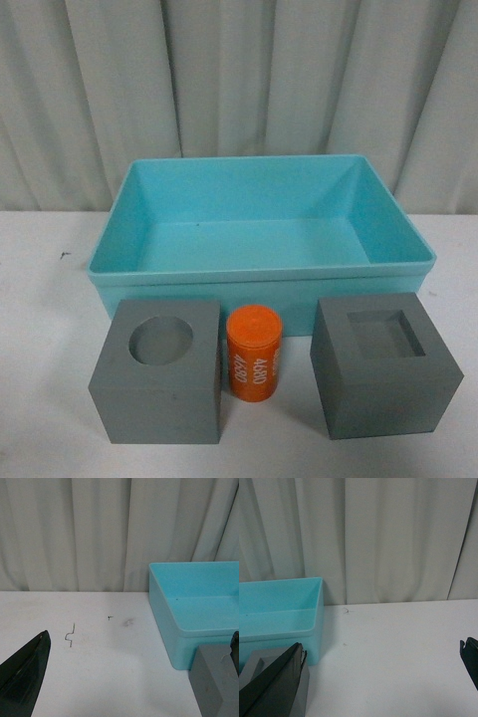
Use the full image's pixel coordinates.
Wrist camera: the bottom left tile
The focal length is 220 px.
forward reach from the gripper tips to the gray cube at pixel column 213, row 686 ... 106 millimeters
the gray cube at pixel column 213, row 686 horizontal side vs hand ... right
